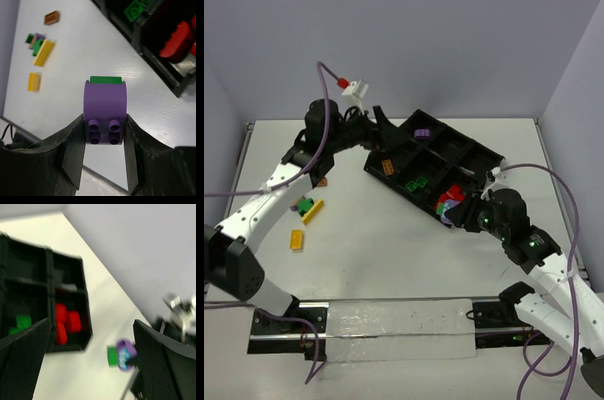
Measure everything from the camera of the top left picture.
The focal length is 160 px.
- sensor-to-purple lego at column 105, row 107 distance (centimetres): 12.0
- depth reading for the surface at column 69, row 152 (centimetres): 8.5
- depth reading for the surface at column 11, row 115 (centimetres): 69.6
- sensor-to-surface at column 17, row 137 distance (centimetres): 61.2
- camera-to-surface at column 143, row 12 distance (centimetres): 23.9
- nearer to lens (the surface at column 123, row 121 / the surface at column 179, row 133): surface at column 123, row 121
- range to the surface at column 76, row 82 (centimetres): 44.5
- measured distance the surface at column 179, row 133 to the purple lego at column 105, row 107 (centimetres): 20.8
